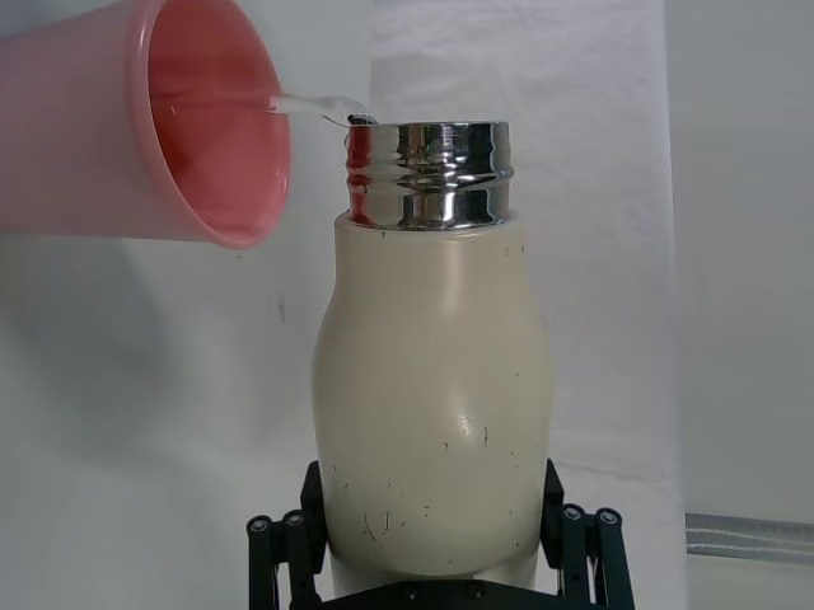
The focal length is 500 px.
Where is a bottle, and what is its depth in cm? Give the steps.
Position in the image: (434, 386)
Opposite edges: (421, 124), (440, 576)
Apparent size = √((440 - 421)² + (576 - 124)²) = 452 px
Real size ≈ 11.3 cm
Depth = focal length × real size / apparent size = 500 × 11.3 / 452 = 12.5 cm
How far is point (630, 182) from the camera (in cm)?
50.3
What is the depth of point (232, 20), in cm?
13.3
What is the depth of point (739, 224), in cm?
67.9
